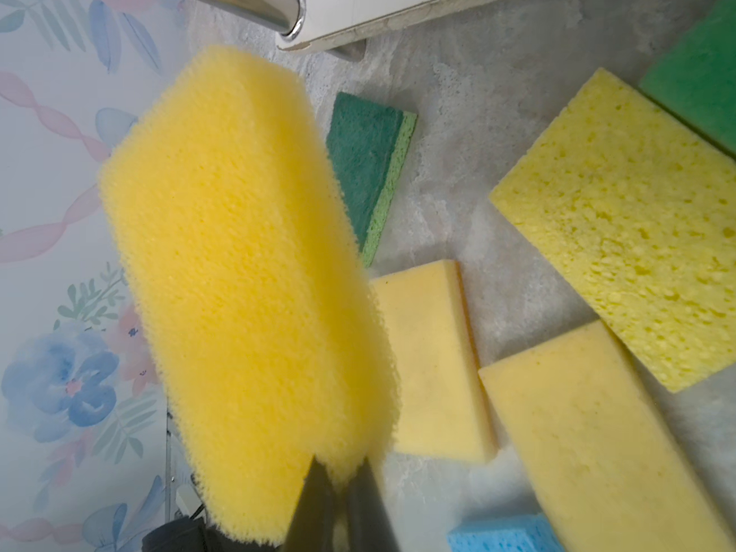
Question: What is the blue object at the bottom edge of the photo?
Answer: A blue sponge.

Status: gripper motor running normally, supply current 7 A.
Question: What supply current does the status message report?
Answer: The reported supply current is 7 A.

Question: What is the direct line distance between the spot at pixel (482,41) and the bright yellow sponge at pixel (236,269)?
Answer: Approx. 224 millimeters.

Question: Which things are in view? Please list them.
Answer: Sponges, a grey surface, a floral-patterned surface, dark gripper jaws, a metal tube

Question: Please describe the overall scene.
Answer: Several items in various colours lie on a mottled grey surface, while a bright yellow sponge is held near the camera by dark gripper jaws. A surface with a pastel floral pattern runs along the left side. Part of a white object and a metal tube are visible at the top.

